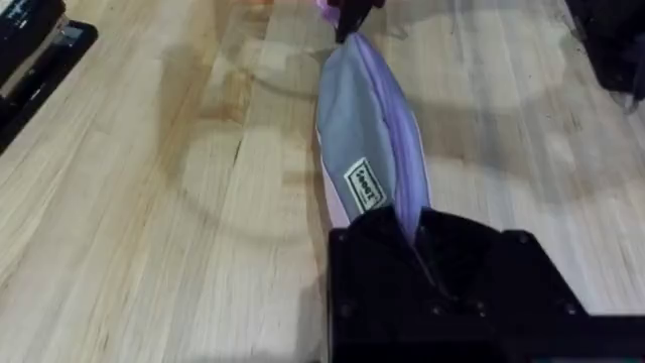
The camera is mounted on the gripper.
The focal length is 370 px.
**Question:** What is the distance between the camera and the spot at pixel (x=601, y=152)? Reply in plain English.
**Answer:** 36.6 centimetres.

**Question:** What is the distance between the camera and the spot at pixel (x=256, y=254)? Reply in plain English.
**Answer:** 28.7 centimetres.

**Question:** What is the distance between the camera and the spot at pixel (x=297, y=16)? Reply in plain English.
**Answer:** 43.5 centimetres.

**Question:** What is the distance between the camera and the spot at pixel (x=55, y=287)? Reply in plain English.
**Answer:** 26.4 centimetres.

**Question:** What is the distance between the camera and the spot at pixel (x=132, y=151)? Reply in plain English.
**Answer:** 32.5 centimetres.

**Question:** What is the distance between the camera and the spot at pixel (x=231, y=293)? Reply in plain English.
**Answer:** 27.1 centimetres.

**Question:** Find the depth of the spot at pixel (x=230, y=78). Reply in plain English.
**Answer:** The camera is 37.8 centimetres from the spot at pixel (x=230, y=78).

**Question:** how far is the spot at pixel (x=230, y=78) from the spot at pixel (x=55, y=287) in real life
Reply in plain English.
**Answer:** Estimated: 23.7 centimetres.

